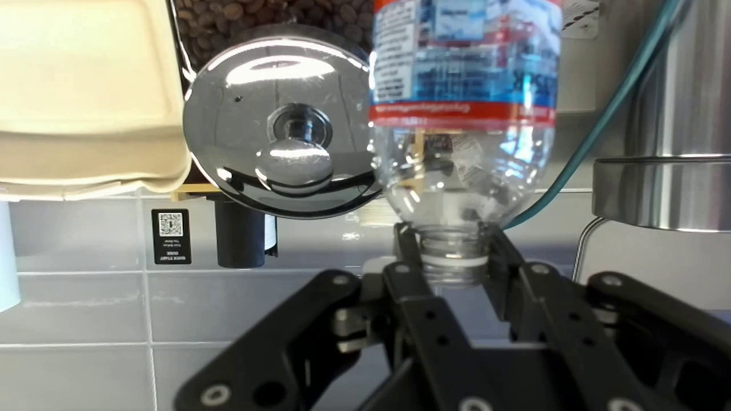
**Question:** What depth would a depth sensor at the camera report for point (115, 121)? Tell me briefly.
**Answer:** Depth: 296 millimeters.

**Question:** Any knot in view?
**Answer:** No.

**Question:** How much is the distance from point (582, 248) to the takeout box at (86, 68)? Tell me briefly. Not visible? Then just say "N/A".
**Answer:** ~418 millimeters

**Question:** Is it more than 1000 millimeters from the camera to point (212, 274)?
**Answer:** No.

